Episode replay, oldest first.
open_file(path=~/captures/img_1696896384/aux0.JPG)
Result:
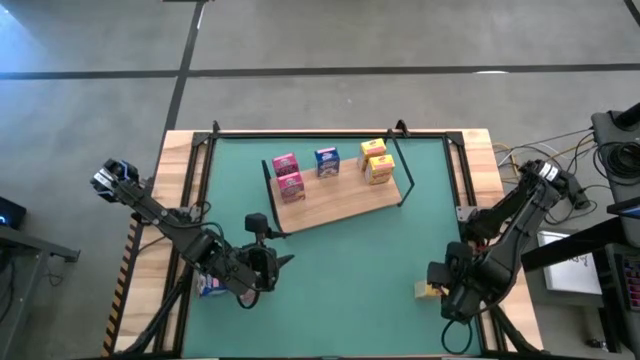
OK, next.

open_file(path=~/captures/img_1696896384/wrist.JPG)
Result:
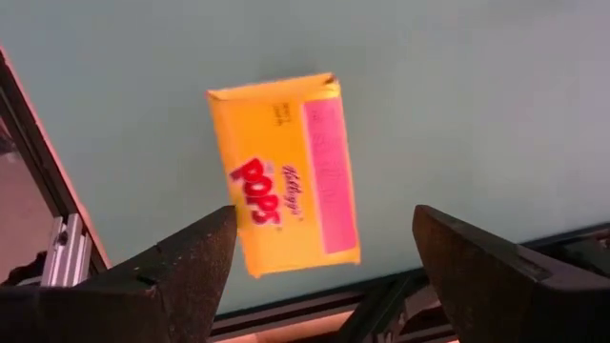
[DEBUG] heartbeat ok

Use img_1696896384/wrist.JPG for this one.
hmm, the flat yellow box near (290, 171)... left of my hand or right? Left
